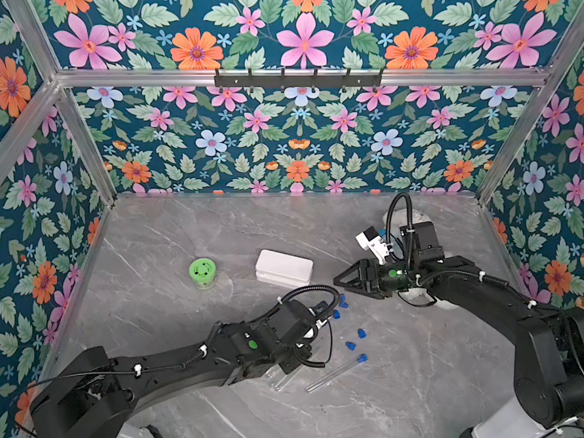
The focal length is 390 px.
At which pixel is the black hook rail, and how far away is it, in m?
(347, 78), 0.934 m
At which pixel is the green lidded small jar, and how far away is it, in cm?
(202, 271), 99.3 cm
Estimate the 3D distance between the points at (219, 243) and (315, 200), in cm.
33.0
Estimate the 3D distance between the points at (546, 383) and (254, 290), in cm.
66.9
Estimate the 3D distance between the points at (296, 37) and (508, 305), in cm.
70.2
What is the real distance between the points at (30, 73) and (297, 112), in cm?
63.7
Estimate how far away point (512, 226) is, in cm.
113.9
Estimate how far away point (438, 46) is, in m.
0.905
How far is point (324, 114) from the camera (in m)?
1.051
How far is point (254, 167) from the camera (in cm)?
119.1
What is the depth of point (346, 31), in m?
0.879
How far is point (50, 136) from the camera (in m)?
0.971
